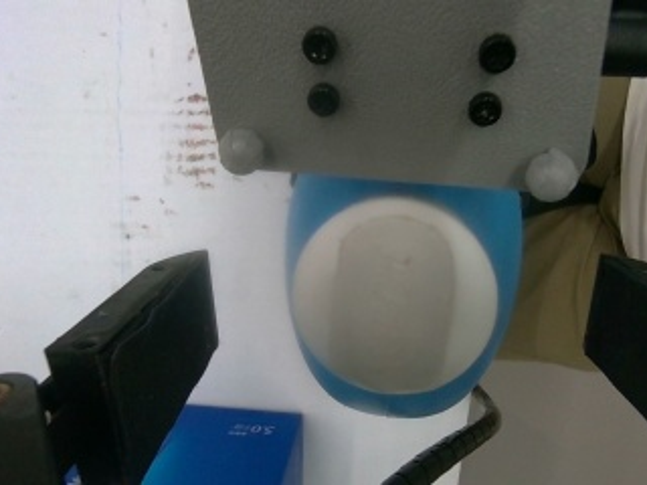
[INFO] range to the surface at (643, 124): 0.374 metres
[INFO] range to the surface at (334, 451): 0.380 metres
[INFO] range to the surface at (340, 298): 0.110 metres
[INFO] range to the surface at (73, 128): 0.361 metres
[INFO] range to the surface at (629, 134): 0.386 metres
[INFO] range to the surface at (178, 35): 0.340 metres
